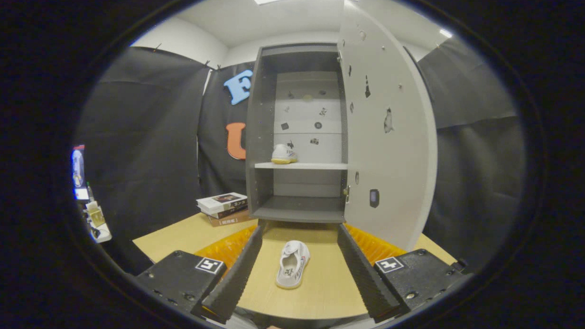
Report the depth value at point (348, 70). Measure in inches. 16.1 inches
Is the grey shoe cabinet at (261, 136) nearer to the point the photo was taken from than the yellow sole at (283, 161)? No
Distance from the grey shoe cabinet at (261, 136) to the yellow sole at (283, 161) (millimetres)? 184 millimetres
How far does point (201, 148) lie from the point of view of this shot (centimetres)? 104.8 centimetres
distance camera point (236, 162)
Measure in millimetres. 1027 millimetres
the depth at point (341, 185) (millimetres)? 716 millimetres
